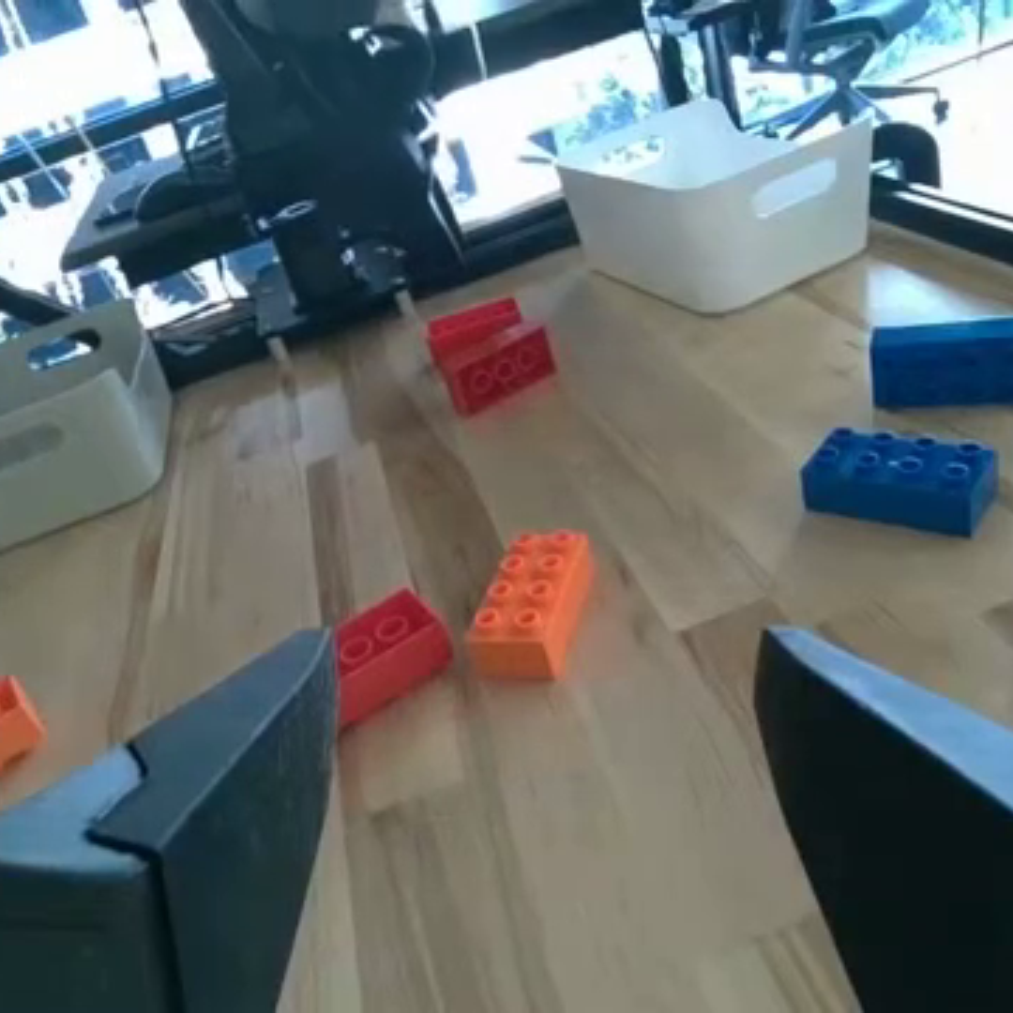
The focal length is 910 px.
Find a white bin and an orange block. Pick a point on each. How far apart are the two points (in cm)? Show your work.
White bin: pixel (718, 212), depth ≈ 51.0 cm
Orange block: pixel (524, 623), depth ≈ 33.6 cm
Difference across the image ≈ 24.1 cm
Depth difference = 51.0 − 33.6 = 17.4 cm
Distance = √(difference across the image² + depth difference²) = √(24.1² + 17.4²) = 29.7 cm
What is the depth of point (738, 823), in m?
0.265
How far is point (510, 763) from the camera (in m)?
0.307
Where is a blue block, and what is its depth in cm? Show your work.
Position in the image: (882, 476)
Opposite edges: (895, 522), (904, 438)
Span in the image = √((904 − 895)² + (522 − 438)²) = 84 px
Real span ≈ 3.3 cm
Depth = focal length × real span ÷ span in the image = 910 × 3.3 ÷ 84 = 35.8 cm
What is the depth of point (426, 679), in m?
0.353
